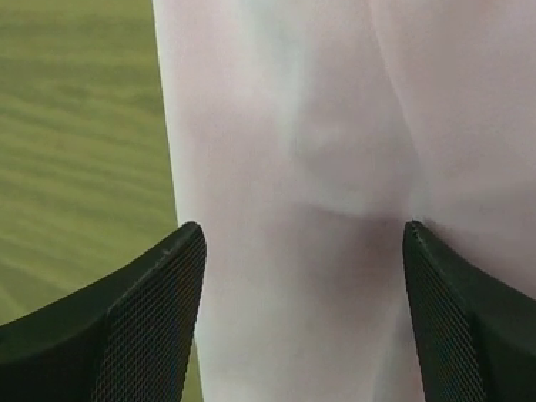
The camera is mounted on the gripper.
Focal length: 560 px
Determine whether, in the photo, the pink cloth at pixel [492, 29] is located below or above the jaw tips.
The pink cloth at pixel [492, 29] appears above the jaw tips in the photo.
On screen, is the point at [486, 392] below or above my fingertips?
In the image, the point at [486, 392] is below the fingertips.
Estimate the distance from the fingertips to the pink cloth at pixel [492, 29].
2.8 inches from the fingertips.
